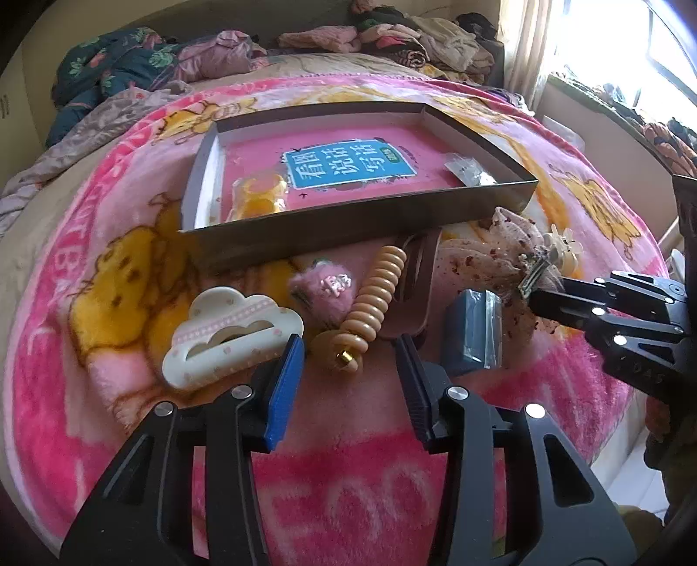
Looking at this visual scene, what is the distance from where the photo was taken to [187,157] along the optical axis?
268 millimetres

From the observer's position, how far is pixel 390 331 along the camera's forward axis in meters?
0.14

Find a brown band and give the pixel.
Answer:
(414, 279)

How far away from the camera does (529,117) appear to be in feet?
1.60

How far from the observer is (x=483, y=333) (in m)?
0.12

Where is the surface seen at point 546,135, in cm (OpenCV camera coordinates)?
(46.9, -33.7, 43.7)

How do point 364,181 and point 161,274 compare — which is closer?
point 161,274

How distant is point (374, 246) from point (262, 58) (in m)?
1.31

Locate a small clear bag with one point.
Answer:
(471, 172)

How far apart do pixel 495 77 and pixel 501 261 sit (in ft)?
6.53

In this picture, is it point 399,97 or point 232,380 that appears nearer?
point 232,380

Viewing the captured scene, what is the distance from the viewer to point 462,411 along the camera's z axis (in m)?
0.07

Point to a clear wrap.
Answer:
(475, 331)

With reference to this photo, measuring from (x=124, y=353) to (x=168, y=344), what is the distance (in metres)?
0.03

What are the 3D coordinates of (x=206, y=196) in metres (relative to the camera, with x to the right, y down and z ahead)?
(-0.120, -0.069, 0.198)

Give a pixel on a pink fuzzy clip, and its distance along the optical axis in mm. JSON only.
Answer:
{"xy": [323, 288], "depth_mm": 132}

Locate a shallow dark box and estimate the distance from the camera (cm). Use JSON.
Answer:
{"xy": [349, 227], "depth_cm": 17.1}

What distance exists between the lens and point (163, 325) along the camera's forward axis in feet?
0.45

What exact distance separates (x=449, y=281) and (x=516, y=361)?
71mm

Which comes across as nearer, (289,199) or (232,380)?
(232,380)

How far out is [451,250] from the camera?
0.16 metres

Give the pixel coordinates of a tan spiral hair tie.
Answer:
[375,296]

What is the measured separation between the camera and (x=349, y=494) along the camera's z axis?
99mm
